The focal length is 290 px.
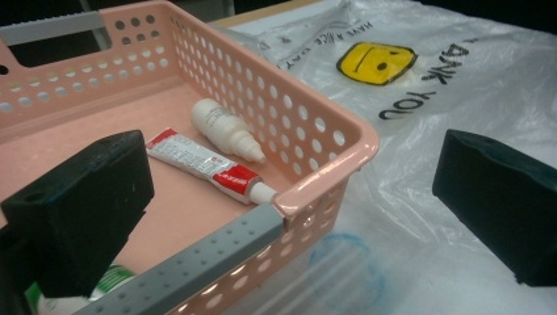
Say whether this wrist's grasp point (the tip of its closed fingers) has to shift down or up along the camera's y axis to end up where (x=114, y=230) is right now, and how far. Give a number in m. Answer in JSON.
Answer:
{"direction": "down", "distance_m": 0.022}

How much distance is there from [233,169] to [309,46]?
258 millimetres

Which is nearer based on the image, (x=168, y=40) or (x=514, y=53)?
(x=168, y=40)

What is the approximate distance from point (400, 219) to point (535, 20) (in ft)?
1.521

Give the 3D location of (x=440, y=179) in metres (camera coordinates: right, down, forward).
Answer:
(0.047, 0.006, 0.083)

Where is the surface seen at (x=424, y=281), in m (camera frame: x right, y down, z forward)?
(0.086, 0.073, 0.167)

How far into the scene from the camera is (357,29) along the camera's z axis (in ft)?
1.416

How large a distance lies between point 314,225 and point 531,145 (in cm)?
22.4

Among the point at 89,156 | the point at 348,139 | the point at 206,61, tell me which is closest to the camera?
the point at 89,156

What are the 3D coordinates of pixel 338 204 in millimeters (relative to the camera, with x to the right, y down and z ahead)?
(35, 27, 167)

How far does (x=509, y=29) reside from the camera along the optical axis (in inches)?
16.78

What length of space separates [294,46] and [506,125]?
0.262 m

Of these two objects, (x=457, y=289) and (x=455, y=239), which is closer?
(x=457, y=289)

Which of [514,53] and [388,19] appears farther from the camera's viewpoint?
[388,19]

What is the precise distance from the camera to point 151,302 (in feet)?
0.269

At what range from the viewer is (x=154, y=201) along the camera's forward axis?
208 millimetres

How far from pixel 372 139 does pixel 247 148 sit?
0.110 meters

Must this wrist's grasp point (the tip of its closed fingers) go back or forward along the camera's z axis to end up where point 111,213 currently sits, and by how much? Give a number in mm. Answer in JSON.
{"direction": "back", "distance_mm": 42}

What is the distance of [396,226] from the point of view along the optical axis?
19.3cm

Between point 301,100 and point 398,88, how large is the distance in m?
0.196

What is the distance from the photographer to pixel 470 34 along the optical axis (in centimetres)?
41.8

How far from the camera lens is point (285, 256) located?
16.3cm

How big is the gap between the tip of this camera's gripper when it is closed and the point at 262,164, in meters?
0.126

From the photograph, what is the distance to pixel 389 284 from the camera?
0.544 ft

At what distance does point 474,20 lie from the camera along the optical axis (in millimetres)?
456

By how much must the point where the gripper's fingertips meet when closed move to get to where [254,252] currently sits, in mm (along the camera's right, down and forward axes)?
(-13, 39, -5)

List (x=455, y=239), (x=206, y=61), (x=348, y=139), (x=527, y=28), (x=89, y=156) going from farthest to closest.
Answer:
(x=527, y=28)
(x=206, y=61)
(x=455, y=239)
(x=348, y=139)
(x=89, y=156)
